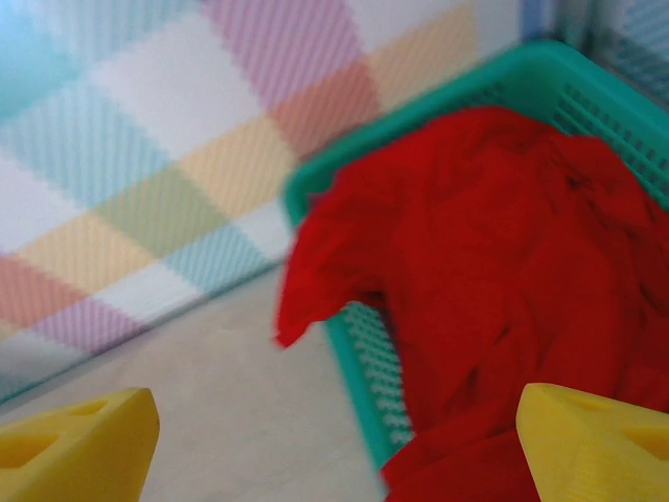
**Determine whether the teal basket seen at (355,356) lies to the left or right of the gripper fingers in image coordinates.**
right

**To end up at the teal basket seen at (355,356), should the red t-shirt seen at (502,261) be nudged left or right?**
left

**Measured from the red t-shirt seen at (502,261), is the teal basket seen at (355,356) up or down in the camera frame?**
down

